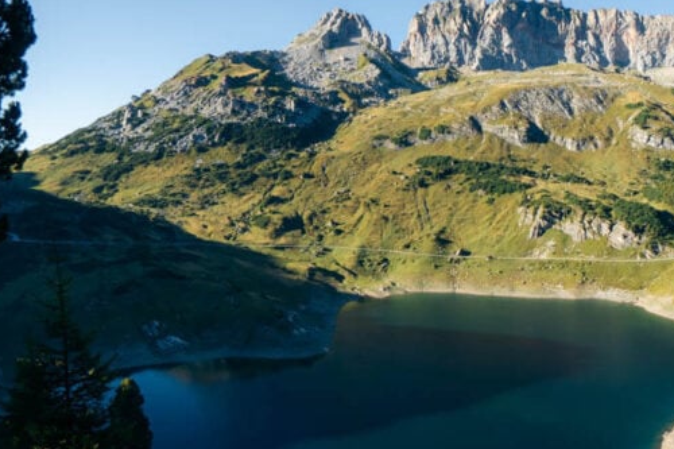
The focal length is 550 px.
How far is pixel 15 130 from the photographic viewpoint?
17.0 meters

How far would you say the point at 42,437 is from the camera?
1299 inches

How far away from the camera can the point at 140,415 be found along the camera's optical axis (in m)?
80.0

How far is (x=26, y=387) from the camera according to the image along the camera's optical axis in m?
36.6

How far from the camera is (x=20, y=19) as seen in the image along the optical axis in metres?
16.5

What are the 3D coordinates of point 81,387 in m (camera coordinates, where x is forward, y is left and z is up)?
(36.95, 15.00, -10.21)

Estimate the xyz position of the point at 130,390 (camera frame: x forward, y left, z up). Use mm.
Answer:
(78949, 26163, -22505)

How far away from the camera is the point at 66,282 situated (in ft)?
129

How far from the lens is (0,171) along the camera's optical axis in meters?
16.4

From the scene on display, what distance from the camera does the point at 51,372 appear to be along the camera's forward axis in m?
36.7

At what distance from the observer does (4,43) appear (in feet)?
53.0
